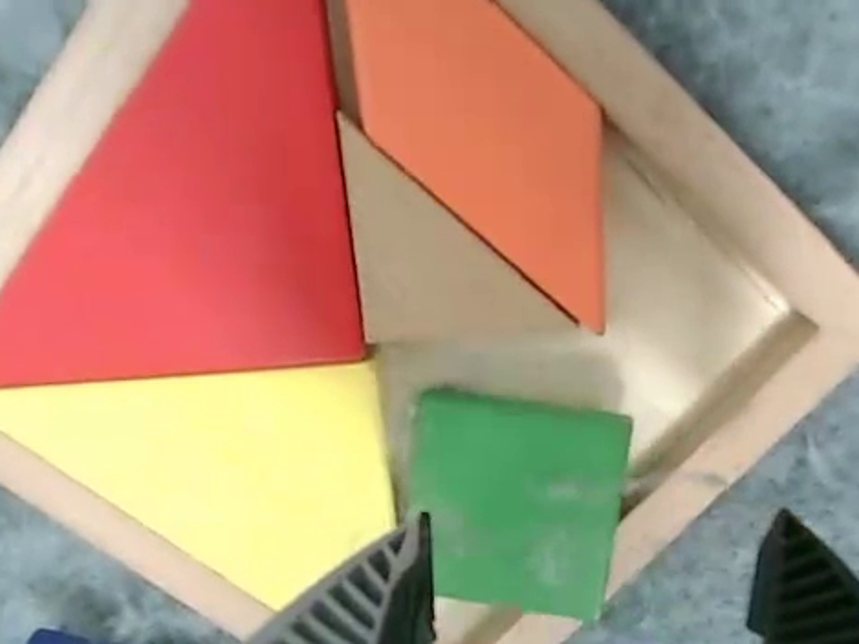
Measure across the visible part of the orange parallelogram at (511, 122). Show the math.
Real span ≈ 2.3 cm
Opposite edges: (440, 202), (560, 68)
Span in pixels = √((560 - 440)² + (202 - 68)²) = 180 px
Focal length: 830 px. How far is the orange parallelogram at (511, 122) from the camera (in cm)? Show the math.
Depth = focal length × real span / span in pixels = 830 × 2.3 / 180 = 10.6 cm
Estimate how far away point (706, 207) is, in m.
0.117
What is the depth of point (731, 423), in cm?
13.5
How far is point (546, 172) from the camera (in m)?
0.115
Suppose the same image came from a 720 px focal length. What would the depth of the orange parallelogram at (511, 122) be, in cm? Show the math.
Depth = focal length × real span / span in pixels = 720 × 2.3 / 180 = 9.2 cm
